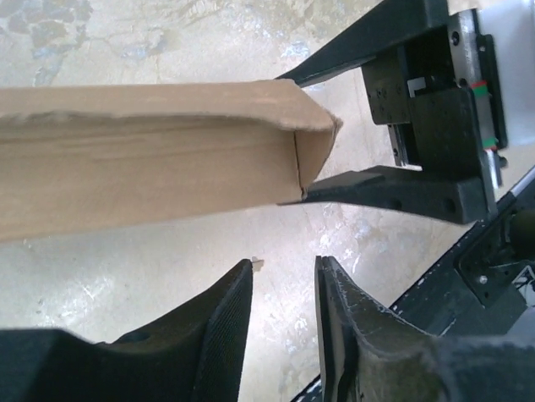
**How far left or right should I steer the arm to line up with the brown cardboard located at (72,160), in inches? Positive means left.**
+3.6

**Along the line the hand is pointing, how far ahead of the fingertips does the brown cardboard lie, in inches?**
1.3

